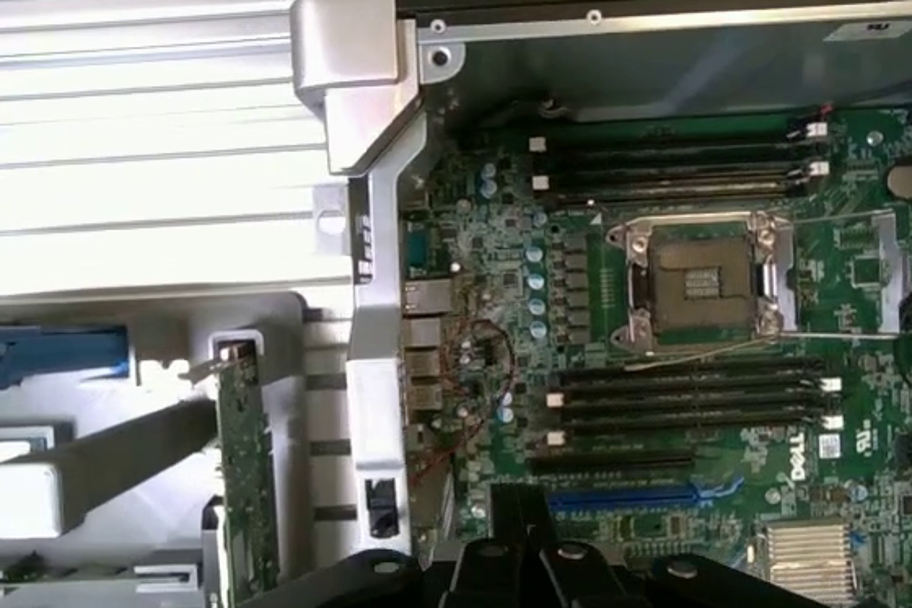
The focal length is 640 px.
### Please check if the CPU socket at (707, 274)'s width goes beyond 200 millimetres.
No

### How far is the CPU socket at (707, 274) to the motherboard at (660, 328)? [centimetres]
Roughly 3.9 centimetres

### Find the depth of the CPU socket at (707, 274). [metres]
Roughly 0.349 metres

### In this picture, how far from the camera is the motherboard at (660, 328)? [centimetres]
Roughly 35.0 centimetres

